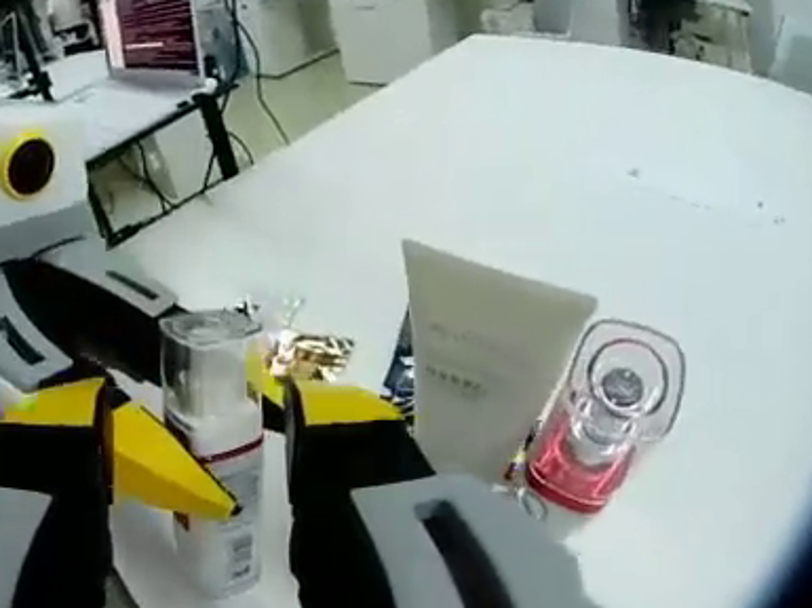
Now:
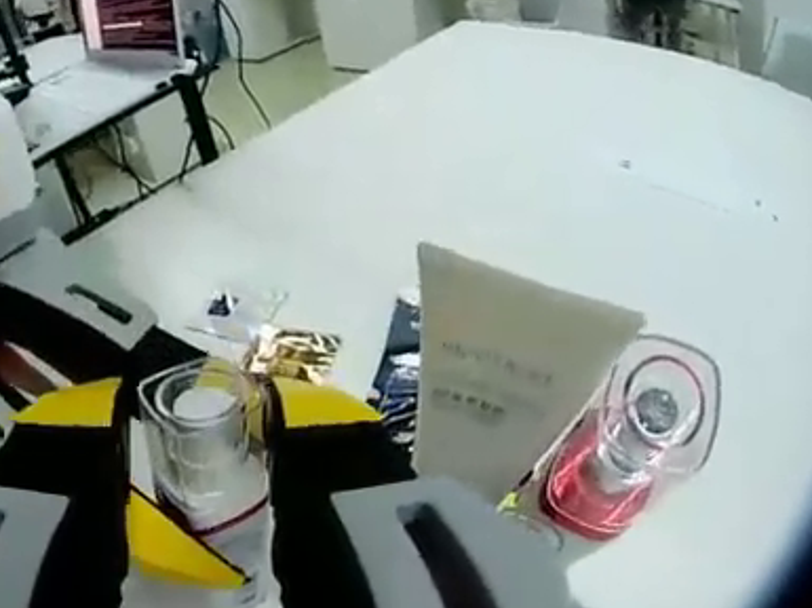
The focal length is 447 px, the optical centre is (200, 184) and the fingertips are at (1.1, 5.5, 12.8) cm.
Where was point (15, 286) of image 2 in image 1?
[63, 267]
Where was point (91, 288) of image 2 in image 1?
[125, 274]
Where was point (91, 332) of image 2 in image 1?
[124, 304]
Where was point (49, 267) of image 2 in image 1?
[91, 256]
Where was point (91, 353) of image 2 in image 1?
[123, 322]
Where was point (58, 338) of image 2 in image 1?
[95, 313]
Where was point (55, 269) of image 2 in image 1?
[96, 258]
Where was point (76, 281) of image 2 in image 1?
[113, 269]
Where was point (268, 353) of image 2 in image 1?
[287, 356]
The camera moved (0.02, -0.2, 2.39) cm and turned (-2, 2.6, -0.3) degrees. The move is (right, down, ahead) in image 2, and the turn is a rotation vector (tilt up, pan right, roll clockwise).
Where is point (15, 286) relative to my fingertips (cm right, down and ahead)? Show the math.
Same point in image 1: (63, 267)
Lens distortion: too large to triangulate
Estimated depth ≈ 14.4 cm
Right of the camera ≈ -6.4 cm
Down from the camera ≈ 3.5 cm
From the fingertips = (right, down, depth) - fingertips = (-6.4, 3.5, 14.4) - (1.1, 5.5, 12.8) = (-7.5, -2.0, 1.6) cm
If I closed now, would that point be between the fingertips? no
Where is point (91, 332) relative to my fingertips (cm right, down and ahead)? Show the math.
Same point in image 1: (124, 304)
Lens distortion: too large to triangulate
Estimated depth ≈ 14.1 cm
Right of the camera ≈ -3.6 cm
Down from the camera ≈ 5.0 cm
From the fingertips = (right, down, depth) - fingertips = (-3.6, 5.0, 14.1) - (1.1, 5.5, 12.8) = (-4.7, -0.5, 1.3) cm
If I closed now, would that point be between the fingertips? maybe
